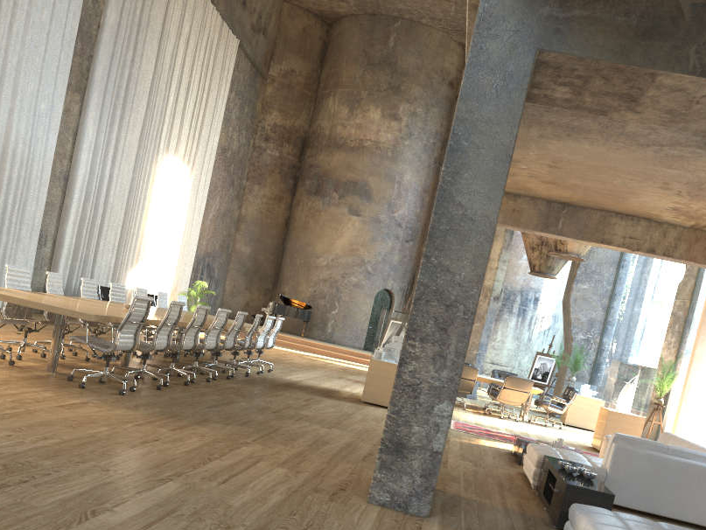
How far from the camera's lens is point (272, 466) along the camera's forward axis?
19.0ft

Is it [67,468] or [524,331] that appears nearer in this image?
[67,468]

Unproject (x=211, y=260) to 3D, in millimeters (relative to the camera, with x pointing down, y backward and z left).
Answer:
(-139, -25731, 4692)

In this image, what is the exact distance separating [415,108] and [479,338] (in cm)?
1127

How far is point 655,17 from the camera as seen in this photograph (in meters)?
5.34

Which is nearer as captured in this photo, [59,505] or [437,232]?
[59,505]

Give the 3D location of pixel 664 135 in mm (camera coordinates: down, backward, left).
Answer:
(-1345, -8449, -3284)

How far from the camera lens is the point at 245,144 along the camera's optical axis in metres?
27.1

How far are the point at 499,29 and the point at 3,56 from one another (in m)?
10.6

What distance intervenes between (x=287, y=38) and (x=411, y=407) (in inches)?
981

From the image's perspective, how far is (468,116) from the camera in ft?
17.9

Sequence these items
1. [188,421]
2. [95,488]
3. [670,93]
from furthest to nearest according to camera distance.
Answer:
[188,421] → [670,93] → [95,488]

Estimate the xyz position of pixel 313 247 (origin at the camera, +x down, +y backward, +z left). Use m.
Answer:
(-0.57, -27.33, 1.38)

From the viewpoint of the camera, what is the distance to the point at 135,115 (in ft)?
60.2

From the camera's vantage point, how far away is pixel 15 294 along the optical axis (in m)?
7.84

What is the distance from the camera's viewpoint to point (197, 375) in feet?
35.6

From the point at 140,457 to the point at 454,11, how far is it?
76.8 ft

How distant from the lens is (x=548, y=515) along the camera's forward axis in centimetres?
620

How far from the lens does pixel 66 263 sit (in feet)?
53.6

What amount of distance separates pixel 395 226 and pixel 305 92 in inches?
239

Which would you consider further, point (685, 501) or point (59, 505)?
point (685, 501)

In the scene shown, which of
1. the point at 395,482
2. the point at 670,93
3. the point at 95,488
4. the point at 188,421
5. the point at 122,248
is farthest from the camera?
the point at 122,248

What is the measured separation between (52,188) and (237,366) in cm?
589
